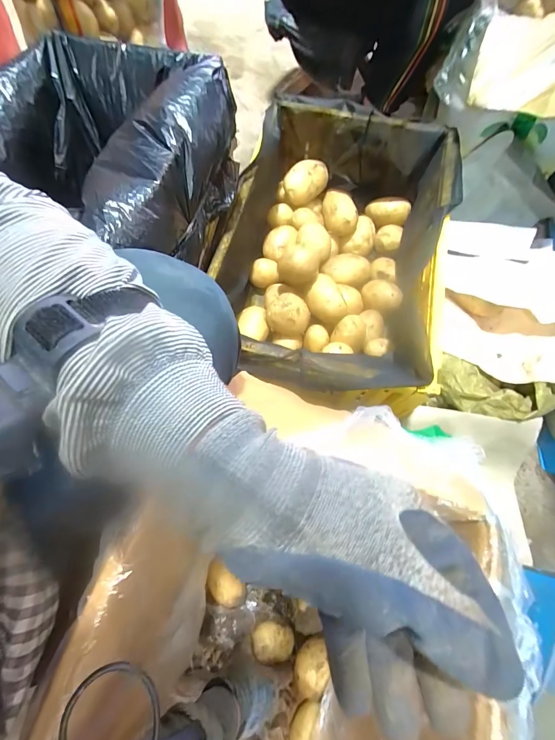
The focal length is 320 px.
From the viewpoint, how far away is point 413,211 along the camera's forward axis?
748mm

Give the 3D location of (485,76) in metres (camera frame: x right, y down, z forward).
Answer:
(0.383, -0.542, 0.599)

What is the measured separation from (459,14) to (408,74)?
4.71 inches

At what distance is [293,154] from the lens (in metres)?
0.791

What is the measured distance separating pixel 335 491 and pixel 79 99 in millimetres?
798

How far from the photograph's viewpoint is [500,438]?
596 millimetres

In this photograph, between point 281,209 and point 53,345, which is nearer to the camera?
point 53,345

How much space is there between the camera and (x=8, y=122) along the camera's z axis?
0.507m

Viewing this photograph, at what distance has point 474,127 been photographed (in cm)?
72.7

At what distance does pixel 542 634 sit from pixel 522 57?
0.977m

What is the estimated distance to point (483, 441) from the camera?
0.611 meters

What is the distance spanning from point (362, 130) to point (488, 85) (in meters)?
0.230

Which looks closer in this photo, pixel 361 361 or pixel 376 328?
pixel 361 361

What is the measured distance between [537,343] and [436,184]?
0.375 metres

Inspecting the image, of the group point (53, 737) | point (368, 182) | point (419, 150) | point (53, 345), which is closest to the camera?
point (53, 345)

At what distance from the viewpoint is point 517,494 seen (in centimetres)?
65.2

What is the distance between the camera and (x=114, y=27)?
667 millimetres

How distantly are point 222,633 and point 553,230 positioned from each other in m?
1.250

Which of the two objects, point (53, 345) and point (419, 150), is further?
point (419, 150)

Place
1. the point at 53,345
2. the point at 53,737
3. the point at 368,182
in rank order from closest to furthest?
the point at 53,345 → the point at 53,737 → the point at 368,182

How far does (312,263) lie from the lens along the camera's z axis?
618 millimetres

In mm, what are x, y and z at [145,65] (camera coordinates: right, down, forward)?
(-216, -499, 532)

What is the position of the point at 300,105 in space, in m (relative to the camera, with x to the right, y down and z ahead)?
(0.050, -0.567, 0.697)
